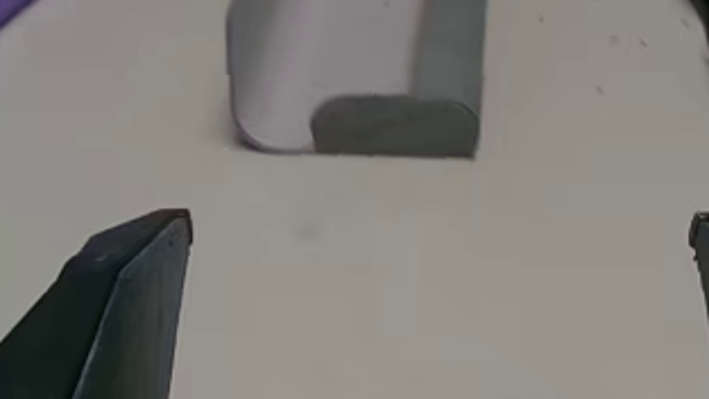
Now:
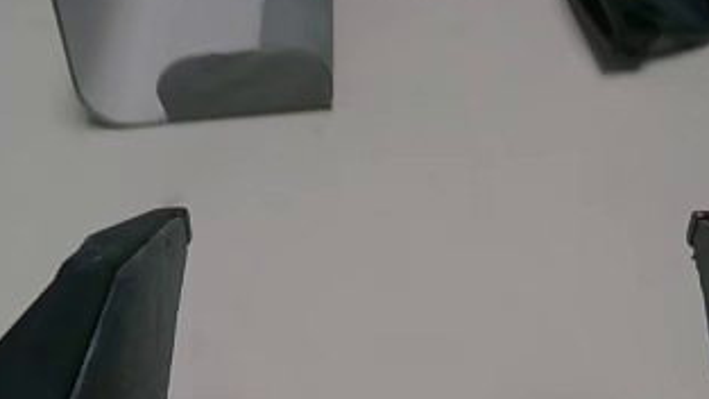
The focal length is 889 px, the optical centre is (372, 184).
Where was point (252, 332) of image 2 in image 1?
[382, 373]
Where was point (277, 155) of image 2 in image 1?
[417, 198]
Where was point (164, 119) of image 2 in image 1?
[311, 149]
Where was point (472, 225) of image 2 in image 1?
[607, 294]
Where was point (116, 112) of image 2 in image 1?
[266, 137]
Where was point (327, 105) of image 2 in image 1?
[471, 154]
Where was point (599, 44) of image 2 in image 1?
out of view
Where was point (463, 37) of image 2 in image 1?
[610, 99]
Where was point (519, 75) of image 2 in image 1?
[665, 146]
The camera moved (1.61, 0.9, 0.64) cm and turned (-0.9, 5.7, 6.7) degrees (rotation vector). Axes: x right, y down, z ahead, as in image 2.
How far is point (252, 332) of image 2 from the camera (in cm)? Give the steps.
In image 1: (382, 373)
Lens distortion: small
Corrected for the turn = (382, 373) rotated by (0.9, -5.7, -6.7) degrees = (315, 362)
Parallax in x = 315 - 252 = 63 px
Pixels from centre = 315 - 372 = -57 px
Depth = (focal length * move right - pixels from centre * move ahead) / parallax = (889 * 1.61 - (-57) * 0.64) / 63 = (1431.29 - (-36.48)) / 63 = 1467.77 / 63 = 23.3 cm
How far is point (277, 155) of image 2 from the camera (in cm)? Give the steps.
In image 1: (417, 198)
Lens distortion: small
Corrected for the turn = (417, 198) rotated by (0.9, -5.7, -6.7) degrees = (329, 184)
Parallax in x = 329 - 277 = 52 px
Pixels from centre = 329 - 372 = -43 px
Depth = (focal length * move right - pixels from centre * move ahead) / parallax = (889 * 1.61 - (-43) * 0.64) / 52 = (1431.29 - (-27.52)) / 52 = 1458.81 / 52 = 28.1 cm
